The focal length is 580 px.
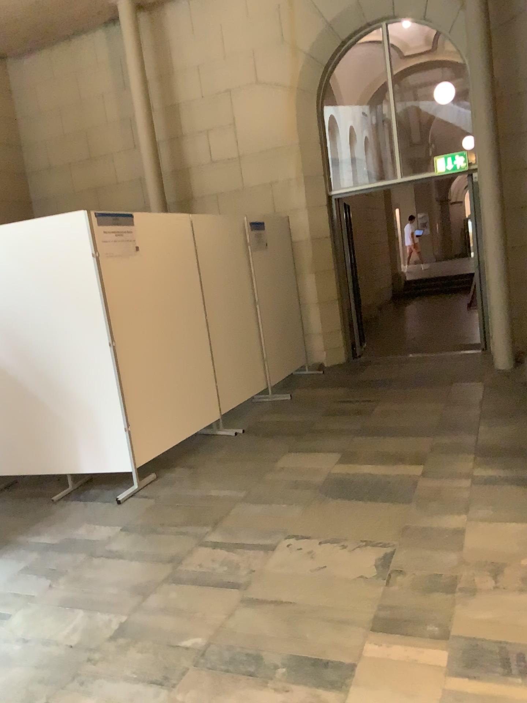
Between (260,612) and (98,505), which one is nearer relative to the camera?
(260,612)

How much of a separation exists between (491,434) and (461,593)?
1.97m

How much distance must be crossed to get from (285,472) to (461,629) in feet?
6.34

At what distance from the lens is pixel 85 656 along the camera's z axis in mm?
2324

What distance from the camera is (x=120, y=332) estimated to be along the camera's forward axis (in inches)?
160

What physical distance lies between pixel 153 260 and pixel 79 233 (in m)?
0.69

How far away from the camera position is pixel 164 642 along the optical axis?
2.33m

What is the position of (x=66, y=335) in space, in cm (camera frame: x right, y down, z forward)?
(-138, -10, 403)

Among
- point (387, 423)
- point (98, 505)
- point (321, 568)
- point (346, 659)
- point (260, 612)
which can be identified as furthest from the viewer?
point (387, 423)

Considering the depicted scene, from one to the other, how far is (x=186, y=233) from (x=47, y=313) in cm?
135

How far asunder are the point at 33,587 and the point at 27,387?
1.66 m

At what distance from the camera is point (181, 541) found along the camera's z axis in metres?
3.21

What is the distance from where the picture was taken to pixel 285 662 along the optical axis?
212 centimetres

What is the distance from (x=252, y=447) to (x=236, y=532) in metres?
1.42

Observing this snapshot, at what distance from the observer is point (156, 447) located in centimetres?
436

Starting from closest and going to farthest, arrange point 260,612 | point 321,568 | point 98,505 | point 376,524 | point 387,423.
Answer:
point 260,612, point 321,568, point 376,524, point 98,505, point 387,423

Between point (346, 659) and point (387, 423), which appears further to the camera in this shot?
point (387, 423)

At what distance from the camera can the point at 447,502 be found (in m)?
3.23

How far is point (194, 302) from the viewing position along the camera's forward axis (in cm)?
487

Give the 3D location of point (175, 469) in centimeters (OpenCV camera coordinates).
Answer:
(-67, 90, 436)

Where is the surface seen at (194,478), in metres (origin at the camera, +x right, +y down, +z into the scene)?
(-0.50, 0.92, 4.15)

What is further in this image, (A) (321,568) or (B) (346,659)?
(A) (321,568)

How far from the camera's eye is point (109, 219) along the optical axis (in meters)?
4.07
